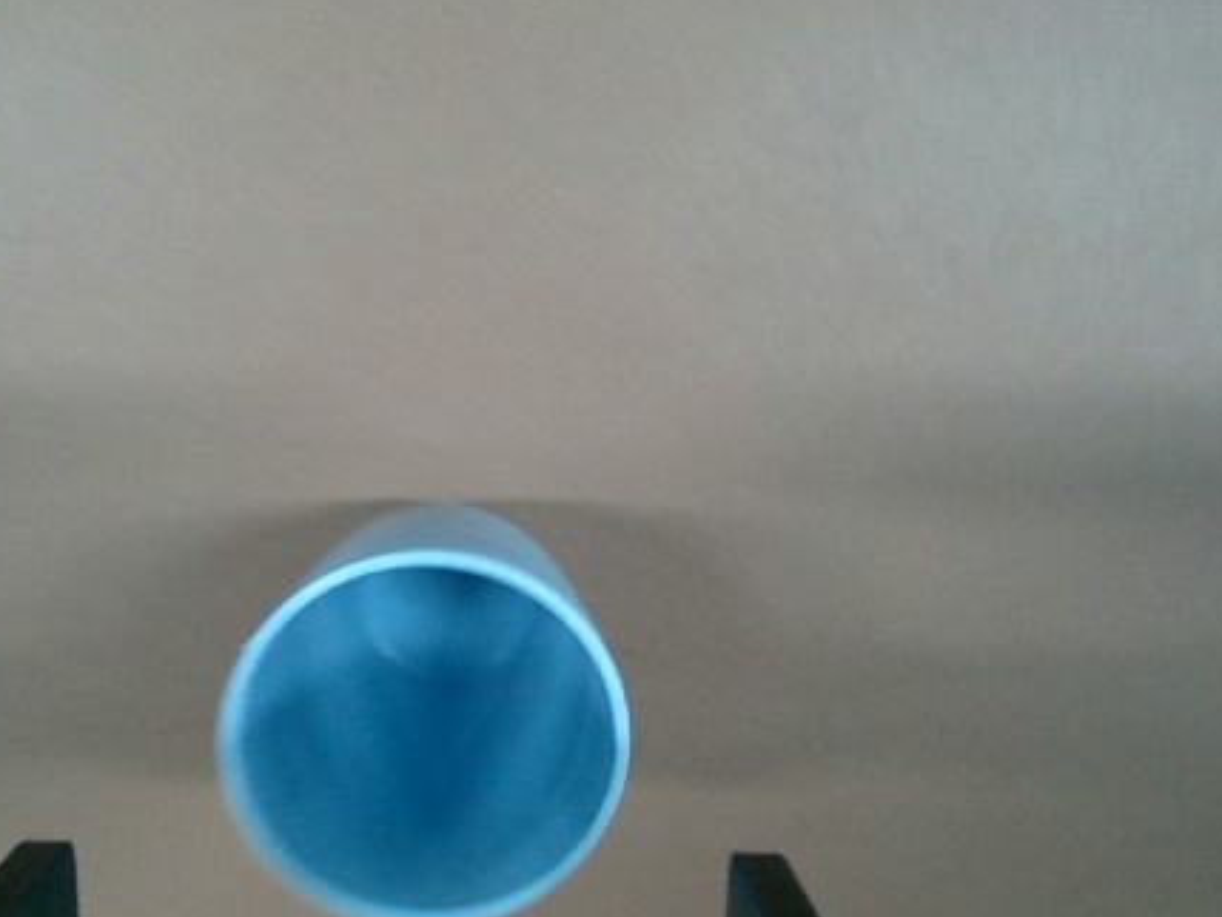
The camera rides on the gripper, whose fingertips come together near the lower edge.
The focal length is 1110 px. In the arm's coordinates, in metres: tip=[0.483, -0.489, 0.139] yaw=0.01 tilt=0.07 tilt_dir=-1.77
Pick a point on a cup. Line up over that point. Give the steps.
Cup: at (423, 716)
Going straight down, the gripper lands at: (443, 638)
Offset right in the image ≈ -0.006 m
Offset up in the image ≈ -0.016 m
Image right, in the arm's axes = (cos(yaw), sin(yaw)) = (cos(0.01), sin(0.01)) = (1.000, 0.010)
Image up, in the arm's axes = (-sin(yaw), cos(yaw)) = (-0.010, 1.000)
Move = offset right · image right + offset up · image up = -0.006 · (1.000, 0.010) + (-0.016) · (-0.010, 1.000) = (-0.006, -0.016) m
Goal = tip + move = (0.483, -0.489) + (-0.006, -0.016) = (0.477, -0.505) m
Distance to move = √((-0.006)² + (-0.016)²) = 0.017 m
Lined up to begin with (within 0.02 m)? 0.017 < 0.02, so yes
